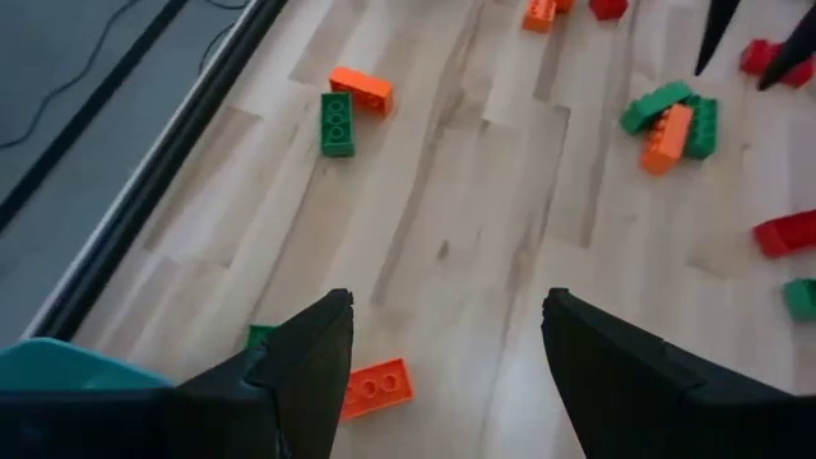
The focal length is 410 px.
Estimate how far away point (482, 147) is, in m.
0.424
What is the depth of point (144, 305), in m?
0.359
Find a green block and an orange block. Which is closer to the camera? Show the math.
Green block: pixel (335, 101), depth ≈ 42.2 cm
Orange block: pixel (378, 389), depth ≈ 31.5 cm
Comparison: 31.5 < 42.2
Closer: orange block
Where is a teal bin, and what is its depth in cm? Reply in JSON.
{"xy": [43, 364], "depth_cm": 28.8}
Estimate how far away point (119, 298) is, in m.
0.361
